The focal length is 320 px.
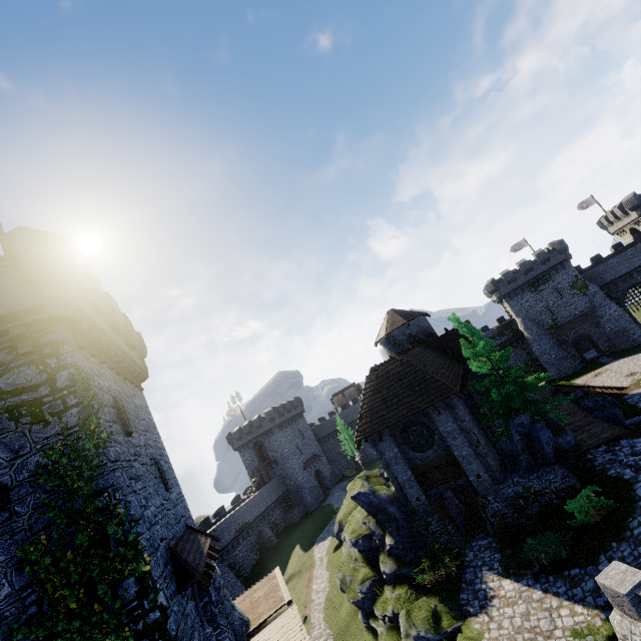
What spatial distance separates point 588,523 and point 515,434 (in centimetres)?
450

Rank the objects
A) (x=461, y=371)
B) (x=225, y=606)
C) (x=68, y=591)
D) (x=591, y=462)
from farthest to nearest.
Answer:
(x=461, y=371) > (x=591, y=462) > (x=225, y=606) > (x=68, y=591)

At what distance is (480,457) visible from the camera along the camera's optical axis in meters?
17.8

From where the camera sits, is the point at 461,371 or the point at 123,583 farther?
the point at 461,371

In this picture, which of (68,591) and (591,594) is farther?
(591,594)

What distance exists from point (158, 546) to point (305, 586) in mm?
26189

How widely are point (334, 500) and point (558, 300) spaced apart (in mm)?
44673

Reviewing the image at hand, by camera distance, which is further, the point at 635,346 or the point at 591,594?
the point at 635,346

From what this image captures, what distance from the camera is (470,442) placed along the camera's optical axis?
18016mm

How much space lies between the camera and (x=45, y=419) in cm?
945

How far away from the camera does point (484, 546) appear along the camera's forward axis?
1694 cm

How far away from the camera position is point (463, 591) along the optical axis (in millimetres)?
15109

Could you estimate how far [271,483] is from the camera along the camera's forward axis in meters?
51.7

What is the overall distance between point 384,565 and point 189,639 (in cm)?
1214

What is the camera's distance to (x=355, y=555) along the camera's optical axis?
67.9 feet

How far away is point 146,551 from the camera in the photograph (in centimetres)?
916

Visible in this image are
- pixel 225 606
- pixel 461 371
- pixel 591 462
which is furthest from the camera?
pixel 461 371

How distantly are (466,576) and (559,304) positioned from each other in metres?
44.5

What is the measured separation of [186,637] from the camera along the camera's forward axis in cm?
927

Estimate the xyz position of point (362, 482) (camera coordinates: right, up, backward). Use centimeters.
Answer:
(279, -1087, -2153)

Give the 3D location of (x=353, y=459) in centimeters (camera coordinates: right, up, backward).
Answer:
(649, -2766, -6391)

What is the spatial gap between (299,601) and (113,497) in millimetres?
27730

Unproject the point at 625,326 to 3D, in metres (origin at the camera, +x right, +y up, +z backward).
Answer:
(41.16, -0.74, -43.25)
